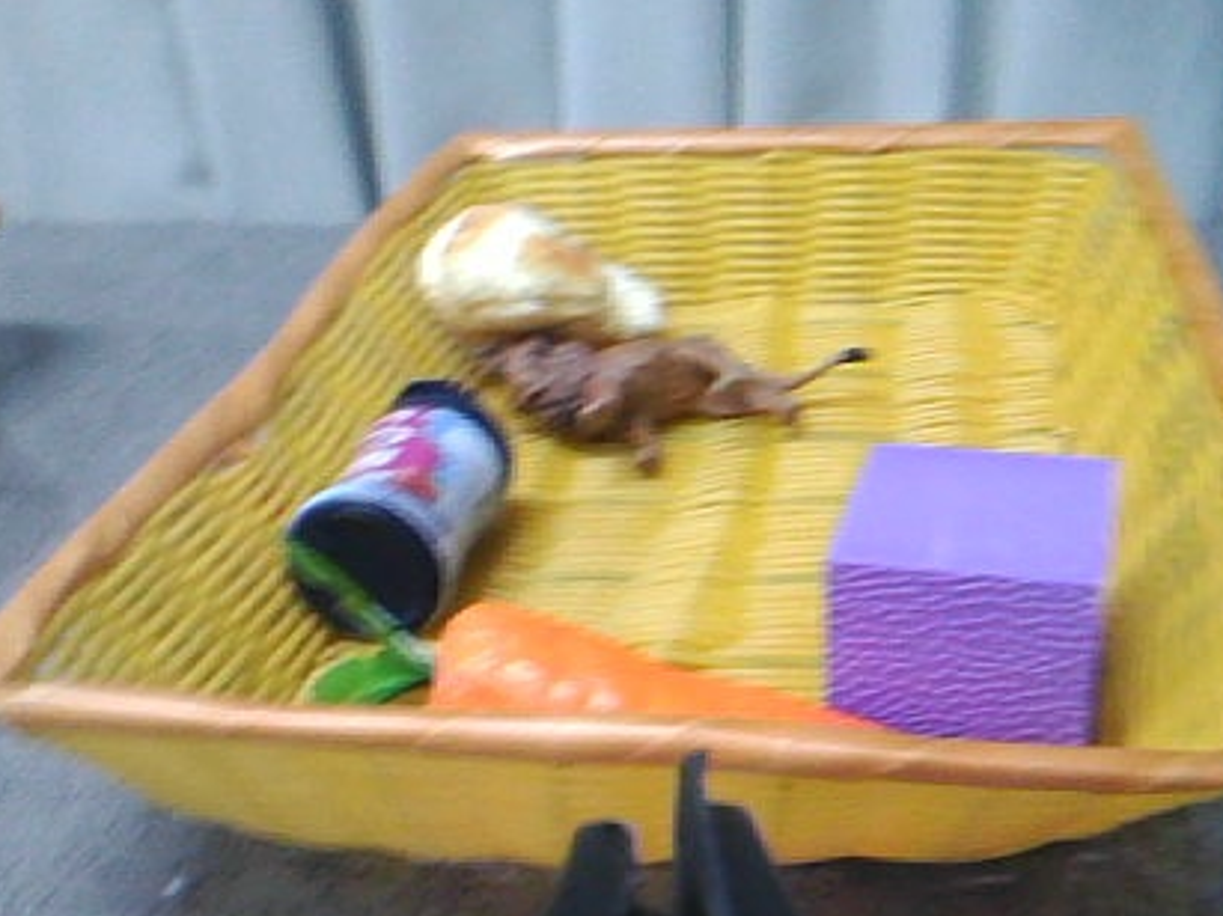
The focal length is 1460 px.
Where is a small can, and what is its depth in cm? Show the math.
Pixel: (421, 489)
Edge pixels: (353, 466), (463, 562)
Span in pixels = √((463 - 353)² + (562 - 466)²) = 146 px
Real span ≈ 4.1 cm
Depth = focal length × real span / span in pixels = 1460 × 4.1 / 146 = 41.0 cm
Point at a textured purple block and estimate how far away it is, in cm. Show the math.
Pixel: (968, 563)
Edge pixels: (831, 581), (1101, 604)
Span in pixels = √((1101 - 831)² + (604 - 581)²) = 271 px
Real span ≈ 5.7 cm
Depth = focal length × real span / span in pixels = 1460 × 5.7 / 271 = 30.7 cm
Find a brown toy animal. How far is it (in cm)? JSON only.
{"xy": [626, 391], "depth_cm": 50.7}
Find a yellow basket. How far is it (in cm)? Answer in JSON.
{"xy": [1016, 266], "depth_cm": 59.6}
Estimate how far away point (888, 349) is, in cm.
57.3
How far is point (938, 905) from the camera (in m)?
0.332
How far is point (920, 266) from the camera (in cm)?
60.4
